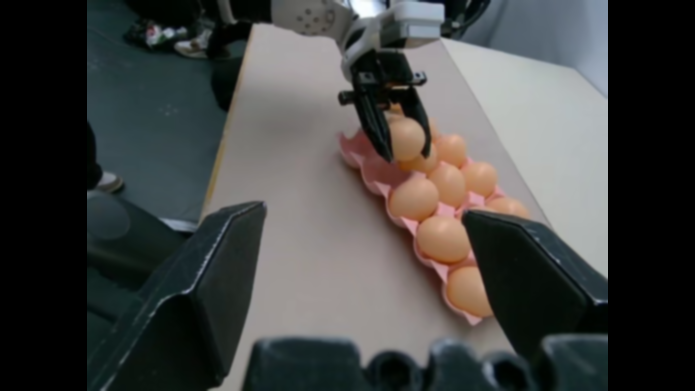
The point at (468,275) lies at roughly 25.6cm from the camera.
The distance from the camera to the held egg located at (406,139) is 30.0cm.
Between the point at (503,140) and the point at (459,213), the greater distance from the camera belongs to the point at (503,140).
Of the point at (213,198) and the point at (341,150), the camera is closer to the point at (213,198).
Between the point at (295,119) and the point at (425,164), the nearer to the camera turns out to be the point at (425,164).
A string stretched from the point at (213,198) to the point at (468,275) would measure 22.7cm.
